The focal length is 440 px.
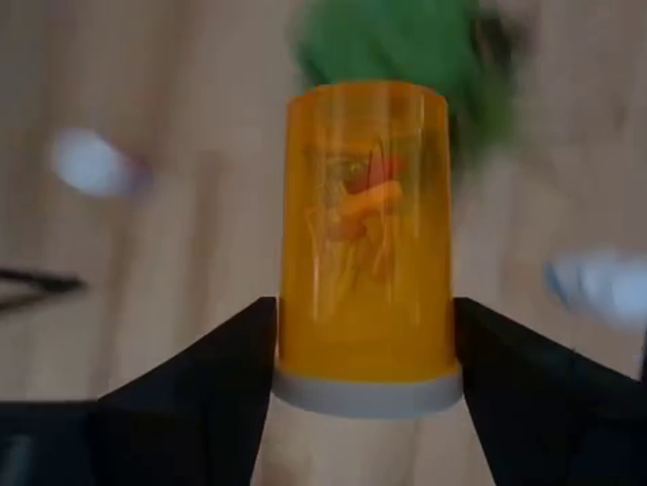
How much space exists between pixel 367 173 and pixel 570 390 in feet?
0.178

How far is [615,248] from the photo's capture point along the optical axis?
1.304 feet

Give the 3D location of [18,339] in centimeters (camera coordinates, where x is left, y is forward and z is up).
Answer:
(26.0, 37.3, -8.2)

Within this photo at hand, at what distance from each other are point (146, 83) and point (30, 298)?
20.7cm

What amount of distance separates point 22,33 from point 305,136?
15.36 inches

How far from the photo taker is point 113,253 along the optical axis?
1.231ft

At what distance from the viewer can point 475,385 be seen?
0.299 ft

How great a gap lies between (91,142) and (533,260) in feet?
1.209

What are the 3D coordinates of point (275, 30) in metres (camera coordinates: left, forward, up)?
(0.041, 0.376, 0.181)

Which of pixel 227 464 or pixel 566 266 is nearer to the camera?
pixel 227 464

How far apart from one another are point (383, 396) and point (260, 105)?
1.092ft

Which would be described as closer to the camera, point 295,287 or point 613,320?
point 295,287

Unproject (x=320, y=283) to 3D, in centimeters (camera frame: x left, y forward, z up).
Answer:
(0.1, 9.4, -0.9)

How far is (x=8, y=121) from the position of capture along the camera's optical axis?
0.367 metres

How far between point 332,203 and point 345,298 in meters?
0.021

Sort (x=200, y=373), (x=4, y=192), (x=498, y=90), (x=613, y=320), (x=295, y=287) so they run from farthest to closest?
(x=613, y=320) > (x=4, y=192) > (x=498, y=90) > (x=295, y=287) > (x=200, y=373)

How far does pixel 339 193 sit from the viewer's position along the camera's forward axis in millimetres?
94

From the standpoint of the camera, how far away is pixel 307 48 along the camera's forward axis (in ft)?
0.782

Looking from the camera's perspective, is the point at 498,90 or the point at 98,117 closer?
the point at 498,90

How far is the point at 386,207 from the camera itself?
93mm

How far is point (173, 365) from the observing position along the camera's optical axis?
0.232 feet

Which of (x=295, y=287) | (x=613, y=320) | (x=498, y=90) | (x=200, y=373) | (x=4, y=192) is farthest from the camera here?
(x=613, y=320)

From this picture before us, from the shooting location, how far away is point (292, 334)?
0.096 m
